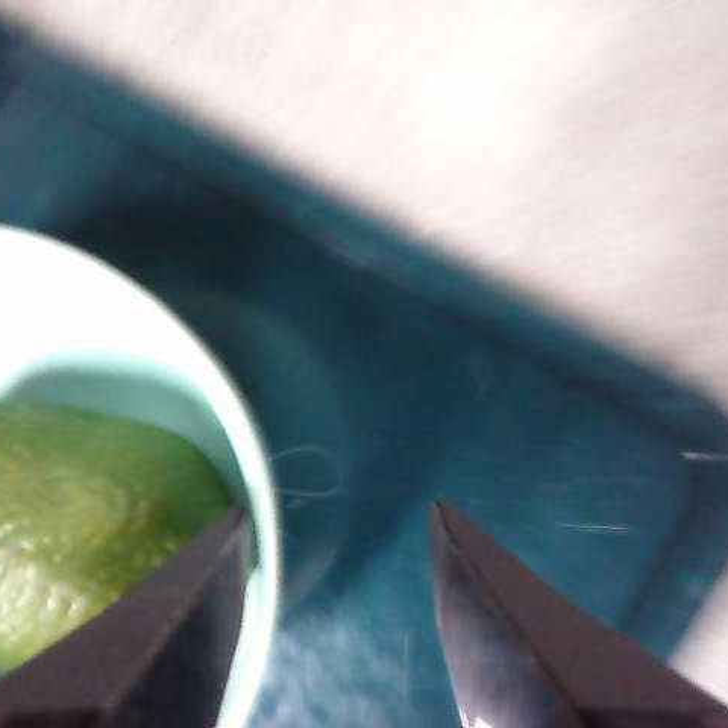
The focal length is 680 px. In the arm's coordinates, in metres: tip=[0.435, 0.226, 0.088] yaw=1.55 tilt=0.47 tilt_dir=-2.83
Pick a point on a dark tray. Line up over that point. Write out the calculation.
Dark tray: pixel (404, 385)
Spot straight below the gripper: (372, 493)
Gap right in the image ≈ 0.008 m
Gap up in the image ≈ 0.027 m
Image right, in the arm's axes = (cos(yaw), sin(yaw)) = (cos(1.55), sin(1.55)) = (0.021, 1.000)
Image up, in the arm's axes = (-sin(yaw), cos(yaw)) = (-1.000, 0.021)
Move = gap right × image right + gap up × image up = 0.008 × (0.021, 1.000) + 0.027 × (-1.000, 0.021) = (-0.027, 0.009) m
Goal = tip + move = (0.435, 0.226) + (-0.027, 0.009) = (0.408, 0.235) m
Distance to move = √((-0.027)² + 0.009²) = 0.028 m
Lined up before the move (within 0.02 m)? 0.028 ≥ 0.02, so no
